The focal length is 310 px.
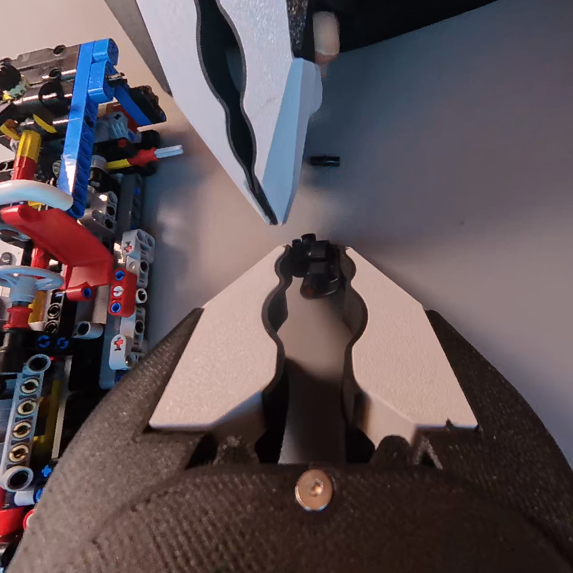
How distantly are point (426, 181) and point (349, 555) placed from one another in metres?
0.160

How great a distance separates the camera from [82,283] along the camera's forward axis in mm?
158

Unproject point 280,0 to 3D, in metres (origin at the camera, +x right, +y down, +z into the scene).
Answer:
(-0.001, -0.089, 0.095)

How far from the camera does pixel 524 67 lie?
0.158 meters

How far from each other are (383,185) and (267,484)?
0.150 m

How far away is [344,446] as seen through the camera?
0.132m

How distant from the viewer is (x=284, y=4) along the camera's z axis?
95 millimetres

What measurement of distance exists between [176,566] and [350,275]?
0.290ft

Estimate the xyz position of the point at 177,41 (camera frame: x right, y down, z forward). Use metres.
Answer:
(-0.039, -0.090, 0.116)

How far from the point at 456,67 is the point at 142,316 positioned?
0.738ft

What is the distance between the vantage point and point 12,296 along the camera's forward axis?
0.128 metres

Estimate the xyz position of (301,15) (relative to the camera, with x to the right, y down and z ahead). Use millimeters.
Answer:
(5, -85, 94)

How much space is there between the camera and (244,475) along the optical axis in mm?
53

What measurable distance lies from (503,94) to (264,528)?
8.62 inches

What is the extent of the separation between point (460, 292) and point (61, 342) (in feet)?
0.584

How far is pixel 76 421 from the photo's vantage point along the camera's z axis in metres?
0.146

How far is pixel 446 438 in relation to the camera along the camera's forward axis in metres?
0.059

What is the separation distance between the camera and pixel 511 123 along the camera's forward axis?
152mm
